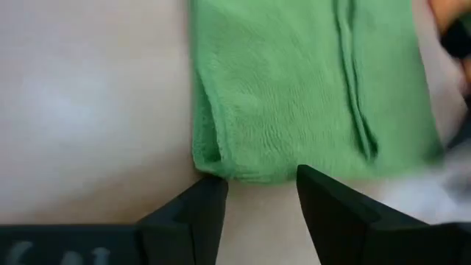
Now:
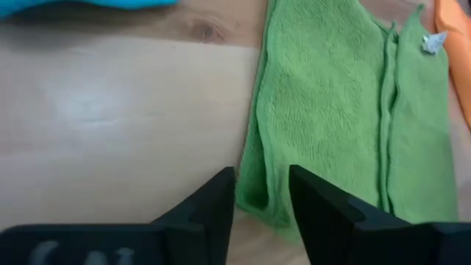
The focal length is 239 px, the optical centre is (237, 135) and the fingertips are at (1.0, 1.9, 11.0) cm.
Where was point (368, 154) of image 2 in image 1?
[334, 79]
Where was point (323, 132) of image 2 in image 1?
[280, 69]
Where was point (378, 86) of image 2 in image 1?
[333, 1]
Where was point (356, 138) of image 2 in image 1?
[318, 65]
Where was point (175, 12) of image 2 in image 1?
out of view
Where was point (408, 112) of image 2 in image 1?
[370, 23]
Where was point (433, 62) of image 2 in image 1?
out of view
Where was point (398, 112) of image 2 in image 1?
[358, 26]
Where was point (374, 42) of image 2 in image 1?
out of view
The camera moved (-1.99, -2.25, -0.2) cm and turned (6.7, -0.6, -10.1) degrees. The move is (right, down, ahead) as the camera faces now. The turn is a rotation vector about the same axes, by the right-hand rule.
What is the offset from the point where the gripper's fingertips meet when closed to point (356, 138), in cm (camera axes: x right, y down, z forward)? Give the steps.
Same point in image 1: (318, 65)
Lens distortion: small
Corrected for the turn = (318, 65) rotated by (-6.7, 0.6, 10.1) degrees = (327, 109)
Parallax in x = 327 - 356 = -29 px
Pixels from centre = 327 - 237 = 90 px
Depth = (focal length · move right - pixels from centre · move ahead) / parallax = (239 · (-1.99) - 90 · (-0.2)) / (-29) = (-475.61 - (-18)) / (-29) = -457.61 / (-29) = 15.8 cm
Right of the camera = (x - centre x) · depth / focal length = (356 - 237) · 15.8 / 239 = 7.9 cm
Down from the camera = (y - centre y) · depth / focal length = (138 - 135) · 15.8 / 239 = 0.2 cm
Offset = (right, down, depth) - fingertips = (7.9, 0.2, 15.8) - (1.0, 1.9, 11.0) = (6.9, -1.7, 4.8) cm
Between the fingers? no
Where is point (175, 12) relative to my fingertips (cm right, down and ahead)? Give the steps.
Same point in image 1: out of view, so can't triangulate
Depth ≈ 11.6 cm
Right of the camera = (x - centre x) · depth / focal length = (175 - 237) · 11.6 / 239 = -3.0 cm
Down from the camera = (y - centre y) · depth / focal length = (12 - 135) · 11.6 / 239 = -6.0 cm
Offset = (right, down, depth) - fingertips = (-3.0, -6.0, 11.6) - (1.0, 1.9, 11.0) = (-4.0, -7.9, 0.6) cm
Between the fingers? no
